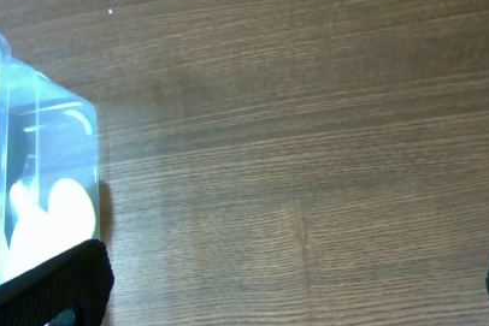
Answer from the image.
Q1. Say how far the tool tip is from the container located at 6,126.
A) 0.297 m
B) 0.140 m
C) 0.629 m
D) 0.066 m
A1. A

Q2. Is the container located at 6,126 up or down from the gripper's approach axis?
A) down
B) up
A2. A

